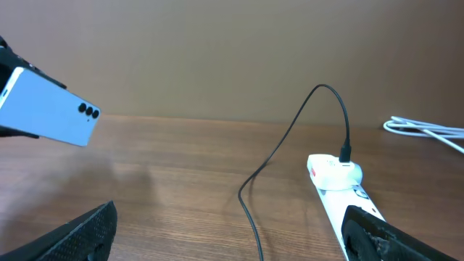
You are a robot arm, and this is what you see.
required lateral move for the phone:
left
